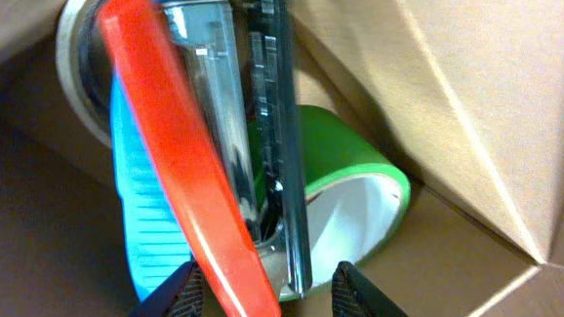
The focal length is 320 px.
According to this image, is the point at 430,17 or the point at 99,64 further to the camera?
the point at 99,64

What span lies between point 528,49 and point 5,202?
0.659 ft

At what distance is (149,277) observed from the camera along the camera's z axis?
0.108 meters

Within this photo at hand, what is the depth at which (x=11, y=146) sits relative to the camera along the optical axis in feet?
0.452

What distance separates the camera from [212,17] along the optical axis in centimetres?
8.0

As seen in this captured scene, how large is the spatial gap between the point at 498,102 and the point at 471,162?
0.067 ft

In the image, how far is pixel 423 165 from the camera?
0.504 feet

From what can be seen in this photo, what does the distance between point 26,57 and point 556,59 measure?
0.714 feet

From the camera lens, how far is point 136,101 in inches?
2.86

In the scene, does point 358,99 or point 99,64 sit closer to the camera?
point 99,64

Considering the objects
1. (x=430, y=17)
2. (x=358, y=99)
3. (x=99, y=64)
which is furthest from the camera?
(x=358, y=99)

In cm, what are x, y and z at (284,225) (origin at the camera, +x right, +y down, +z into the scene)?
(0.1, 2.2, 10.3)

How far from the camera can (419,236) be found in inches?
6.48

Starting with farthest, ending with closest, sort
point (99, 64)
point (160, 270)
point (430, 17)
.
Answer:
point (99, 64)
point (160, 270)
point (430, 17)

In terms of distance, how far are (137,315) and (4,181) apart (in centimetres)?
10.5

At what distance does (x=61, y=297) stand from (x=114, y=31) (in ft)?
0.303

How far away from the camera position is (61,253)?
0.388ft

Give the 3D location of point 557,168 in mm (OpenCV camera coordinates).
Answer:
(113, 4, 132)

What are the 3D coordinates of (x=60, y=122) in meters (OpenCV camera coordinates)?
(-0.109, -0.018, 0.151)

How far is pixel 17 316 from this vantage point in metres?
0.090

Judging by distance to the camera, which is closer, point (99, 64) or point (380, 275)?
point (99, 64)

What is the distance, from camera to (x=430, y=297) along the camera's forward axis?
0.146m

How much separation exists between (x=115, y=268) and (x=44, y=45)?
103mm
